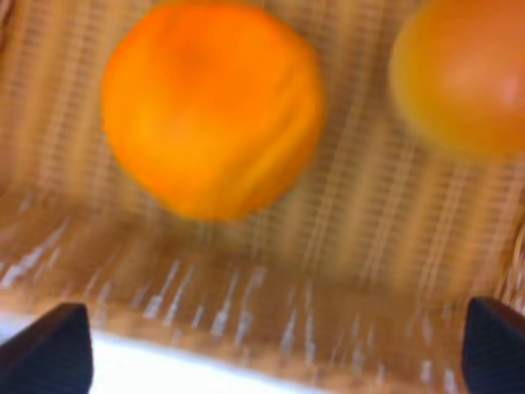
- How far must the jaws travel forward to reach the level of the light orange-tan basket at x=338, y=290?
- Looks like 9.3 cm.
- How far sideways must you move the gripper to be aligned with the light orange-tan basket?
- It's 3.4 cm right.
